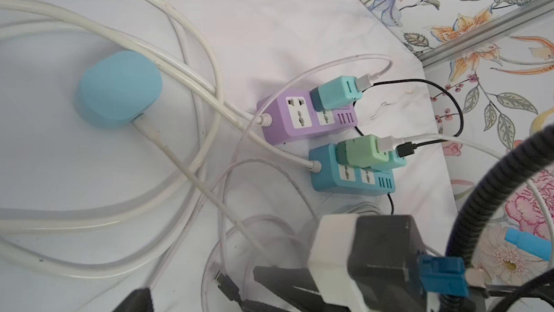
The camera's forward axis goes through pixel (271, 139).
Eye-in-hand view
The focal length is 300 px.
**Estimate the position of the teal charger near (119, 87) with respect to the gripper's fingertips: three numbers x, y, z in centimeters, camera axes x right, y up, z backward.**
-10.1, 8.1, -10.8

